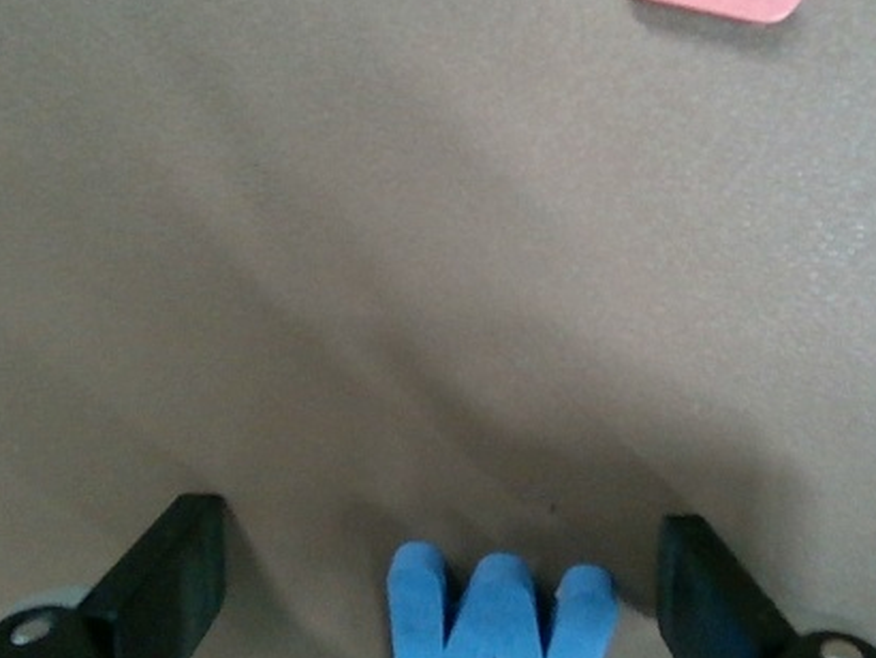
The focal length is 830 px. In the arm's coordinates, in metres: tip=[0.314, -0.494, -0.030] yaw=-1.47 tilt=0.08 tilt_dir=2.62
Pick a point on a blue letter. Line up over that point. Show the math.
Blue letter: at (443, 652)
Spot straight below the gripper: (448, 548)
Offset right in the picture ≈ 0.003 m
Offset up in the picture ≈ -0.003 m
Picture right, in the arm's axes = (cos(yaw), sin(yaw)) = (cos(-1.47), sin(-1.47)) = (0.101, -0.995)
Picture up, in the arm's axes = (-sin(yaw), cos(yaw)) = (0.995, 0.101)
Move = offset right × picture right + offset up × picture up = 0.003 × (0.101, -0.995) + (-0.003) × (0.995, 0.101) = (-0.003, -0.003) m
Target = tip + move = (0.314, -0.494) + (-0.003, -0.003) = (0.311, -0.497) m
Distance to move = √((-0.003)² + (-0.003)²) = 0.004 m
Lined up before the move (within 0.02 m)? 0.004 < 0.02, so yes
